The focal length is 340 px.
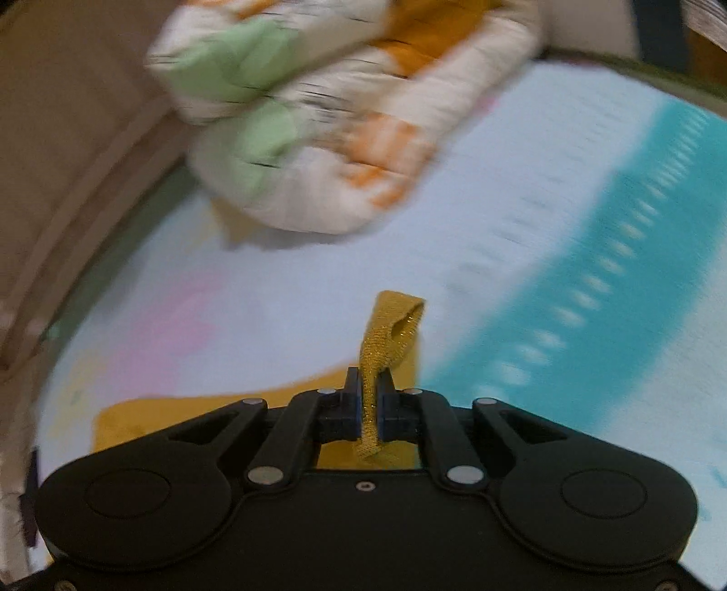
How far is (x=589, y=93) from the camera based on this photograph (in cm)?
25.4

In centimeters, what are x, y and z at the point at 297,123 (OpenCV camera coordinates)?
(-6.4, -15.3, 25.7)

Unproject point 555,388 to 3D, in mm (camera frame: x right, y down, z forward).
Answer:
(92, 43, 149)

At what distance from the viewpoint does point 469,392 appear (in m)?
0.17

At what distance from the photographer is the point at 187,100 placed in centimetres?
24.9

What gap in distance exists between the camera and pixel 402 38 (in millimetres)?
272

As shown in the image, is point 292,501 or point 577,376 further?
point 577,376

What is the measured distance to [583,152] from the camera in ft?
0.72

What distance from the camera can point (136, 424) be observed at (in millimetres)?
270

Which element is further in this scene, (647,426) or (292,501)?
(647,426)

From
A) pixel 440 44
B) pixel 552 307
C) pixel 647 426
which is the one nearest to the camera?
pixel 647 426

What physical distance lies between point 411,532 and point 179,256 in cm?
54.5

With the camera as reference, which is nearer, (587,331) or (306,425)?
(306,425)

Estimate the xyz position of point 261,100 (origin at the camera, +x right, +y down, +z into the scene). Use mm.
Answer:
(-100, -183, 256)

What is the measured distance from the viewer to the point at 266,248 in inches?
13.71

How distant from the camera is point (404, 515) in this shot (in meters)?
0.05

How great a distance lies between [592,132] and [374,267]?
233 millimetres

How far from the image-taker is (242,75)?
0.747ft

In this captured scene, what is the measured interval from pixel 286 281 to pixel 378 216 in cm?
10.1

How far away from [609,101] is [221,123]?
398 millimetres

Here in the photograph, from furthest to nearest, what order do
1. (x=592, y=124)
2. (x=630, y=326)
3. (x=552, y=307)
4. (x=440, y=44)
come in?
1. (x=440, y=44)
2. (x=592, y=124)
3. (x=552, y=307)
4. (x=630, y=326)

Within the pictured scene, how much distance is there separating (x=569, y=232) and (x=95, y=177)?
3.730ft

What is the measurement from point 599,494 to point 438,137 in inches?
12.63
